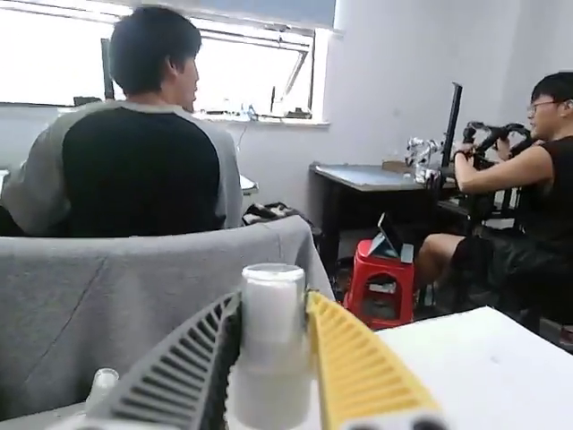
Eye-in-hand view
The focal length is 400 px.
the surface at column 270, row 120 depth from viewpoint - 7.0 ft
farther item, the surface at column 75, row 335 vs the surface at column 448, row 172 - the surface at column 448, row 172
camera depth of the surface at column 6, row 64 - 5.4 ft
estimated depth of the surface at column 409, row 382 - 0.3 ft
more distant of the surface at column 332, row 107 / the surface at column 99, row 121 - the surface at column 332, row 107
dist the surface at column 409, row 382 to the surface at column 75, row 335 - 1.5 ft
